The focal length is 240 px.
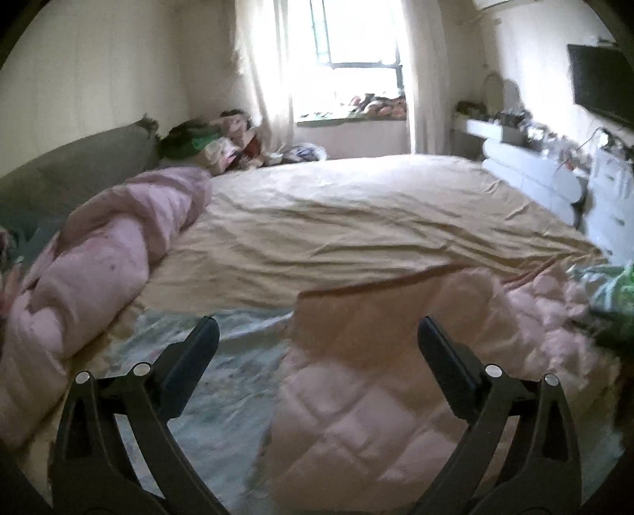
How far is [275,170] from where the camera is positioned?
140.4 centimetres

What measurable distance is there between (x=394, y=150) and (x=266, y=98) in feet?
4.746

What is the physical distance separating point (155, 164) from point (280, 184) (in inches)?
41.87

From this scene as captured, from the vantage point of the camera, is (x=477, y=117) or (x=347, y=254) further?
(x=477, y=117)

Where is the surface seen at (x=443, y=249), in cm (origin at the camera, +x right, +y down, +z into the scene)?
(31.5, -0.8, 55.0)

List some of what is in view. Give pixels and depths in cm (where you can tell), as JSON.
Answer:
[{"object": "beige sheet", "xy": [357, 222], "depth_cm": 72.7}, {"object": "rolled pink duvet", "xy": [99, 258]}, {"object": "grey headboard", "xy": [79, 166]}, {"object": "pale green patterned cloth", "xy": [222, 376], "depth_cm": 35.1}]

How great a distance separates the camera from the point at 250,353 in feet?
1.271

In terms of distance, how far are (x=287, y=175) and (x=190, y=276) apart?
0.860m

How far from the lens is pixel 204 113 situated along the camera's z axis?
214.2 cm

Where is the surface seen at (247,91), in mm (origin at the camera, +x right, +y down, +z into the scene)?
(-670, -1562, 1921)

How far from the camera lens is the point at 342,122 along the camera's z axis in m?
2.298

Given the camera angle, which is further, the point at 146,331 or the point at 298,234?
the point at 298,234

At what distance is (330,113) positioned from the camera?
2369 millimetres

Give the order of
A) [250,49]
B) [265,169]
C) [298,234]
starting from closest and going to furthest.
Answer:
[298,234]
[265,169]
[250,49]

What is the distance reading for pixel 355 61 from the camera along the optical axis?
7.809 ft

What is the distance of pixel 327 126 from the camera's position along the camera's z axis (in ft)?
7.601

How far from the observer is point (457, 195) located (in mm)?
830

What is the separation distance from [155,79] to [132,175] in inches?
48.56
